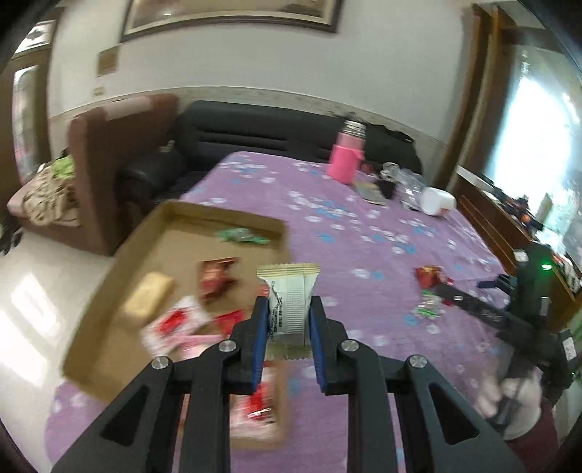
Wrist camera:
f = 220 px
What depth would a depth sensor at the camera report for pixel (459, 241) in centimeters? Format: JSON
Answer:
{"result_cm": 51.5}
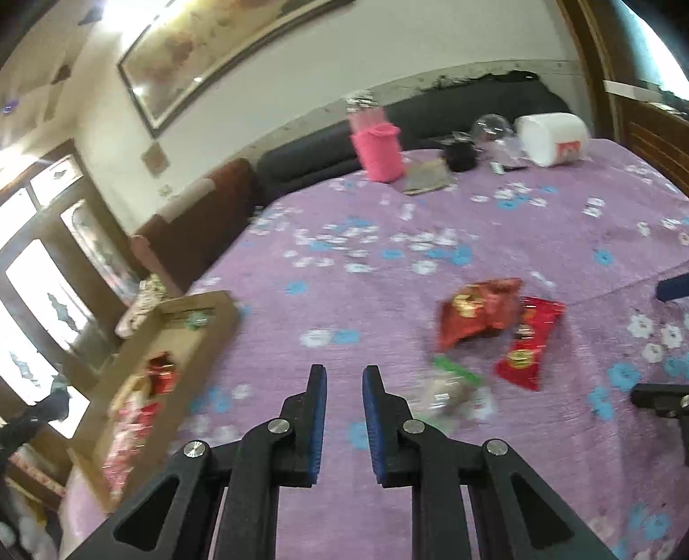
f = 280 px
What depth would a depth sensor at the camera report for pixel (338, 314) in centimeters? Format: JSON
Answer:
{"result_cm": 26.0}
